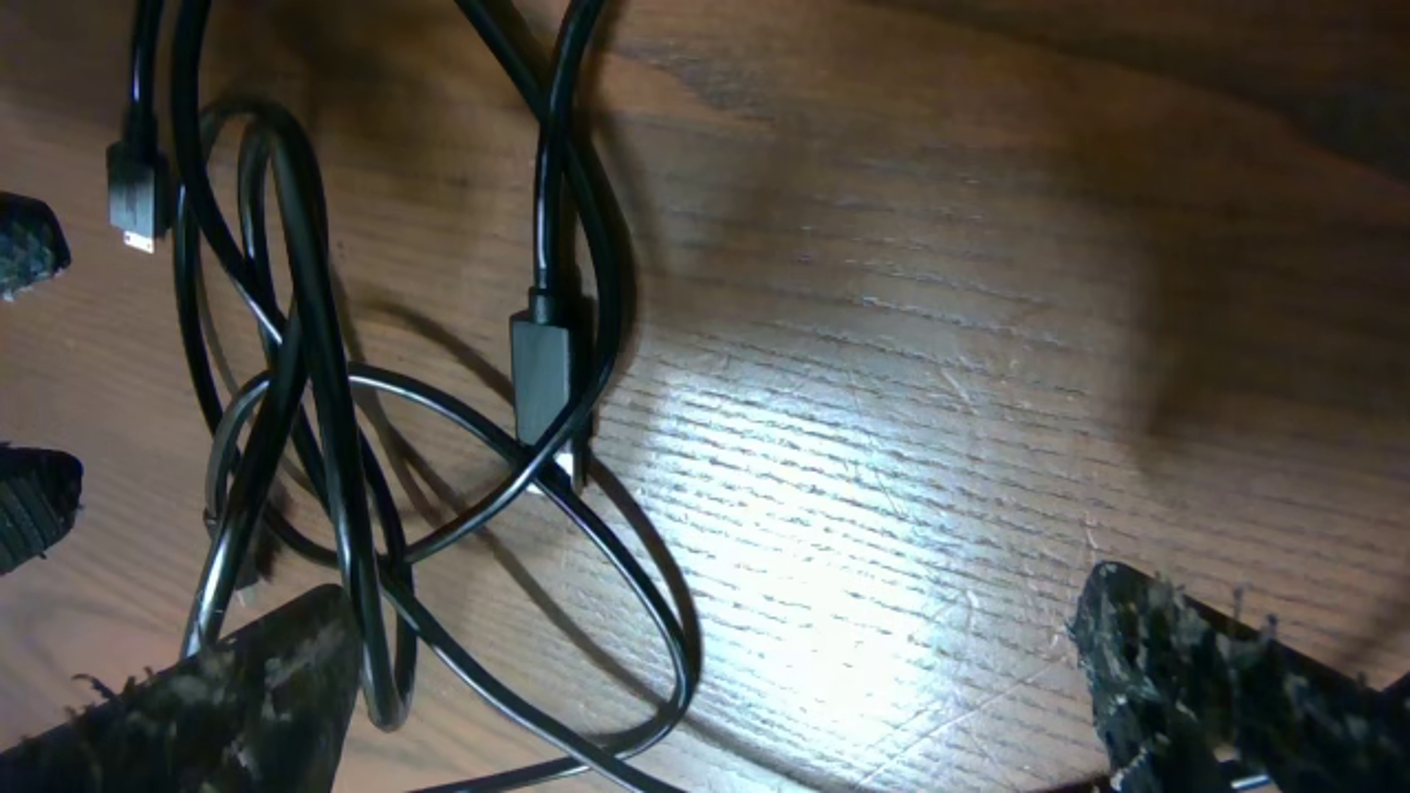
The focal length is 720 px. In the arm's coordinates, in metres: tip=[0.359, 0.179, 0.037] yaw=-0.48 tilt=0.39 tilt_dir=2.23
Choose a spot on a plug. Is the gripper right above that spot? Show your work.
Plug: pixel (545, 371)
Spot straight below the gripper: (782, 517)
Offset right in the image ≈ -0.045 m
Offset up in the image ≈ 0.026 m
Image right, in the arm's axes = (cos(yaw), sin(yaw)) = (cos(-0.48), sin(-0.48)) = (0.887, -0.462)
Image up, in the arm's axes = (-sin(yaw), cos(yaw)) = (0.462, 0.887)
Move = offset right * image right + offset up * image up = -0.045 * (0.887, -0.462) + 0.026 * (0.462, 0.887) = (-0.028, 0.044) m
Goal = tip + move = (0.359, 0.179) + (-0.028, 0.044) = (0.331, 0.223) m
Length of the move = sqrt((-0.028)^2 + 0.044^2) = 0.052 m
Lined up (within 0.02 m)? 0.052 >= 0.02, so no
